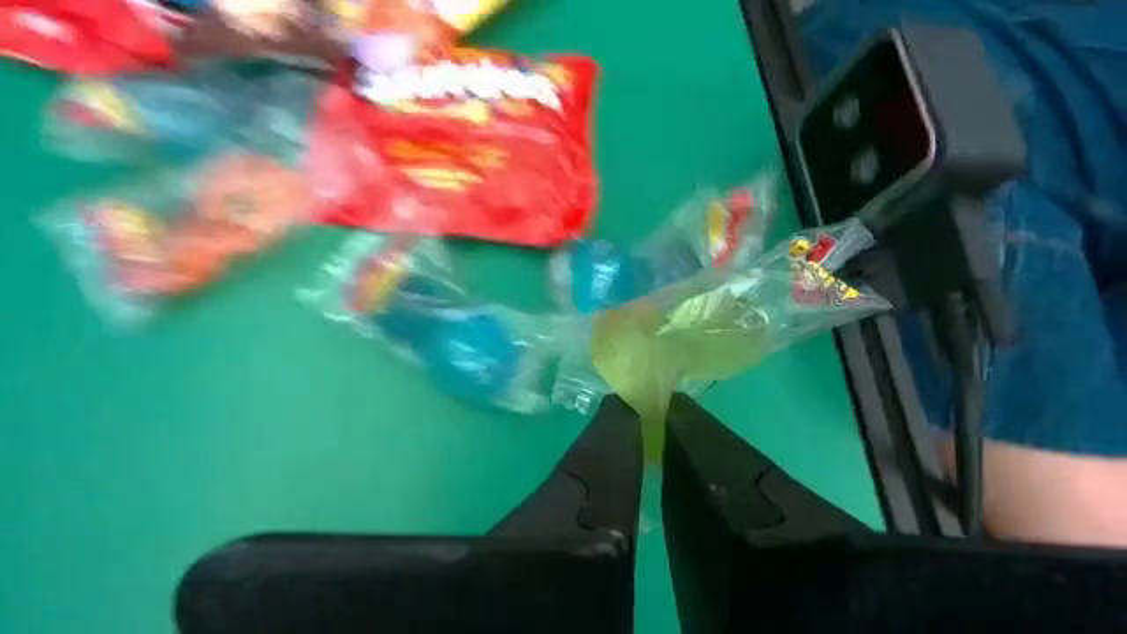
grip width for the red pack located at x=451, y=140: 0.08 meters
